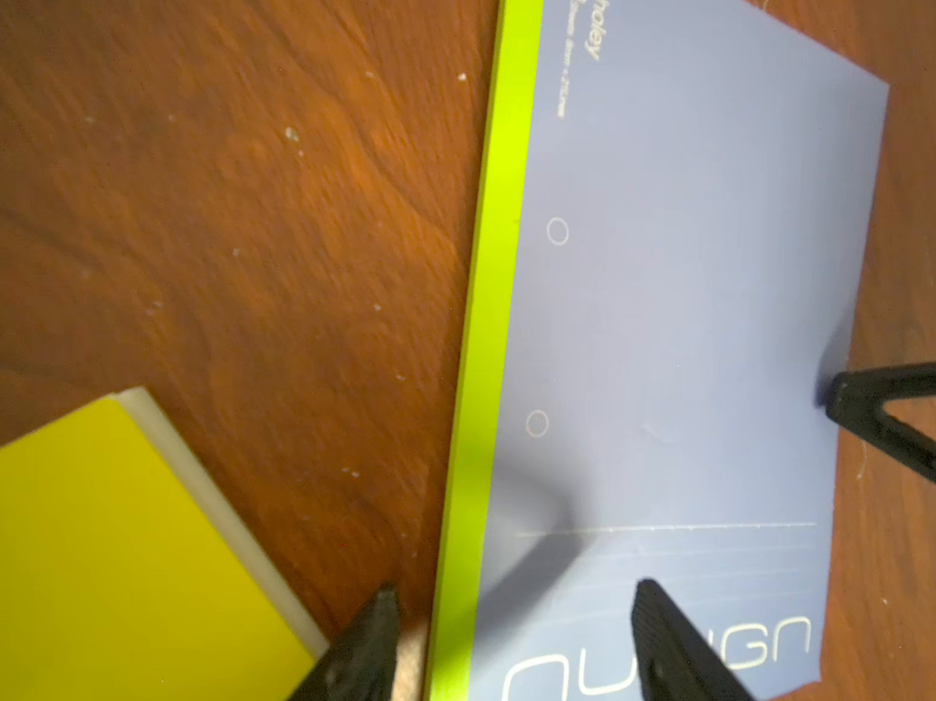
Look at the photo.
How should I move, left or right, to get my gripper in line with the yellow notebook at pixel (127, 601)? Left.
